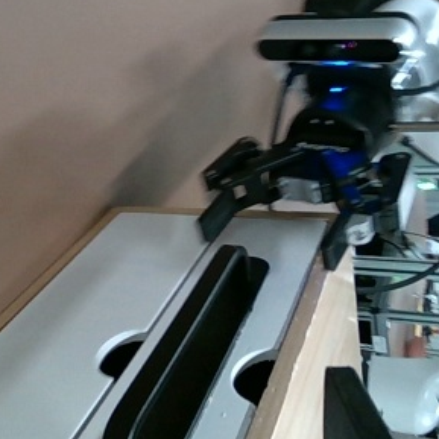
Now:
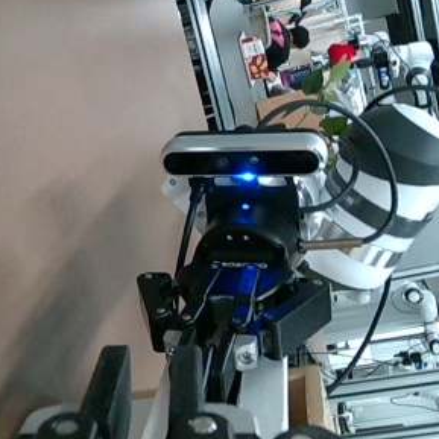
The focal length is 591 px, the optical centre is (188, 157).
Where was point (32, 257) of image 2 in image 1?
[97, 71]
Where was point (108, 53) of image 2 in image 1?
out of view
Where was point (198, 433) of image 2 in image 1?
on the gripper
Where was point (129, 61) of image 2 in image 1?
out of view
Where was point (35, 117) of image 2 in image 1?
out of view
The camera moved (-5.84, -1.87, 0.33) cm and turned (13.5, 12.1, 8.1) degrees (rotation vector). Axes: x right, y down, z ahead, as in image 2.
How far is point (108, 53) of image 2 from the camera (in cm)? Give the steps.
In image 1: out of view, so can't triangulate
Depth by eye ≈ 81.1 cm
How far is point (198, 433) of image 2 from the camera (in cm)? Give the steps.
In image 1: it moves with the camera, so can't triangulate
Depth by eye ≈ 11.5 cm
